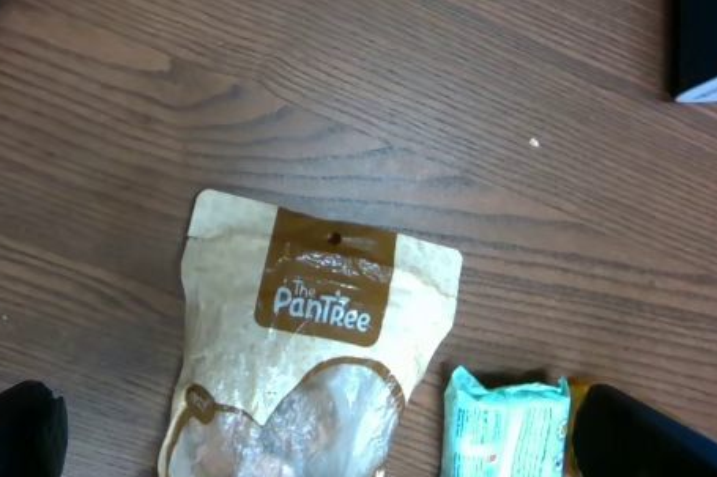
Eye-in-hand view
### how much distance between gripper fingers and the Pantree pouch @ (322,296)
17.5 cm

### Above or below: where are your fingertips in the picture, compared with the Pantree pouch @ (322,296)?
below

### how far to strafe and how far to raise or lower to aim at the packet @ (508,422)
right: 11.6 cm, down: 15.2 cm

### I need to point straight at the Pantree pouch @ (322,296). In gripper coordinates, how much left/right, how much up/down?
right: 1.0 cm, down: 7.7 cm

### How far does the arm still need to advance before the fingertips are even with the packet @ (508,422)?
14.2 cm

